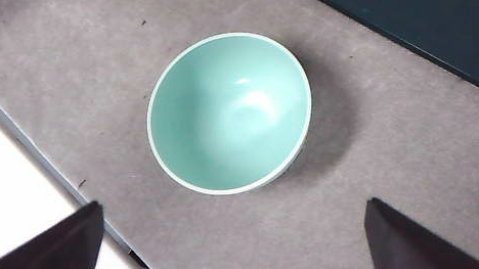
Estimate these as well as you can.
Input: what's the forward distance to the teal bowl located at (229, 111) from the fingertips along the approach axis
Report lengths in inches. Format: JSON
Output: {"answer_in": 9.8}
